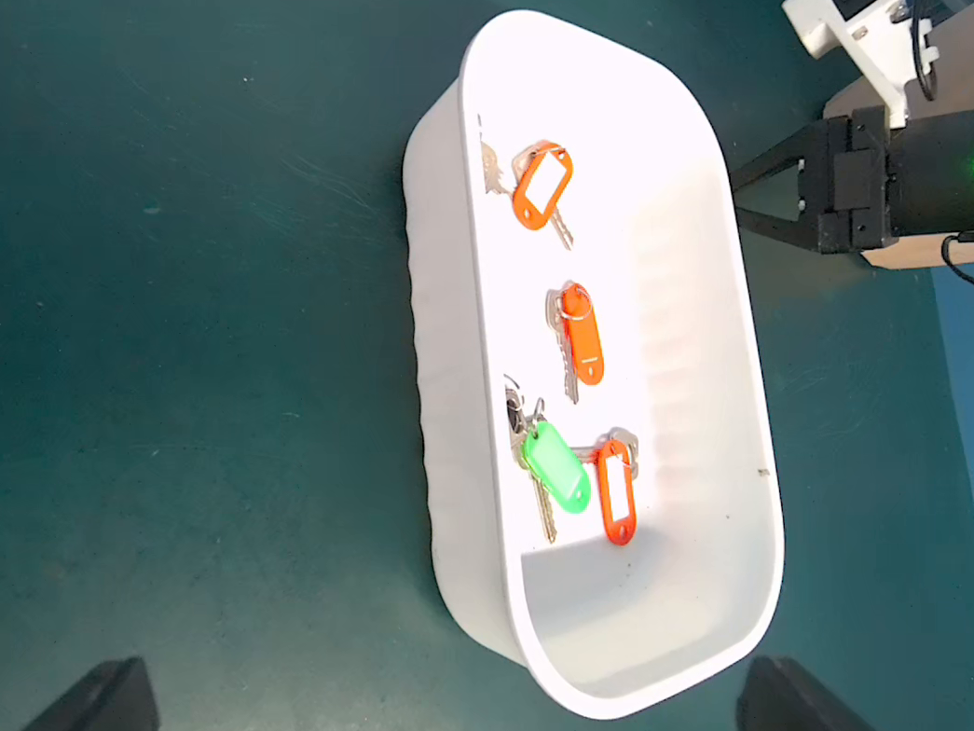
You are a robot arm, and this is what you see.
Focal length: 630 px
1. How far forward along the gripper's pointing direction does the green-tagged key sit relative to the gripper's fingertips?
15.8 cm.
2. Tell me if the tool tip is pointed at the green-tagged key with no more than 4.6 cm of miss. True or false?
False.
